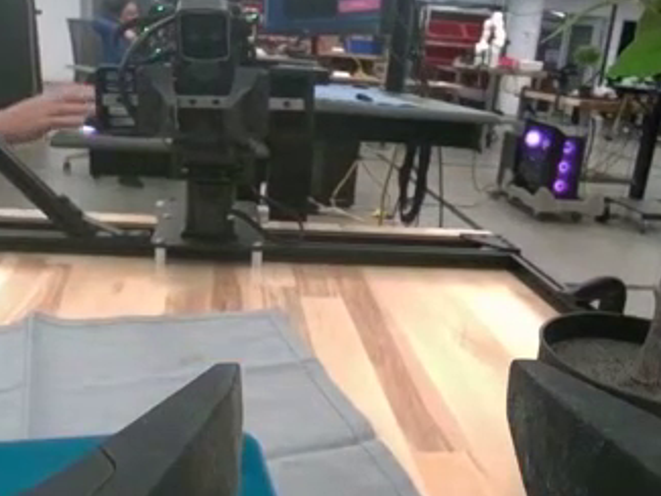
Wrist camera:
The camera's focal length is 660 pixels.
**Question:** Given 80 cm, is the surface at (x=289, y=163) nearer the camera than that?
**Answer:** no

**Question:** what is distance of the surface at (x=182, y=244) to the camera
I need it in centimeters.
**Answer:** 74.0 cm

**Question:** Camera distance of the surface at (x=88, y=271)? I need it in centimeters.
**Answer:** 68.5 cm

**Question:** which is deeper the surface at (x=371, y=293) or the surface at (x=576, y=411)
**Answer:** the surface at (x=371, y=293)

**Question:** What is the depth value of the surface at (x=452, y=464)? I need it in centimeters.
**Answer:** 41.7 cm

**Question:** Give the depth of the surface at (x=633, y=202) relative to the camera. I need it in centimeters.
**Answer:** 467.8 cm

**Question:** What's the as-the-crow-flies distance from the surface at (x=371, y=293) to the surface at (x=182, y=244)? I need it in centimeters.
**Answer:** 22.0 cm

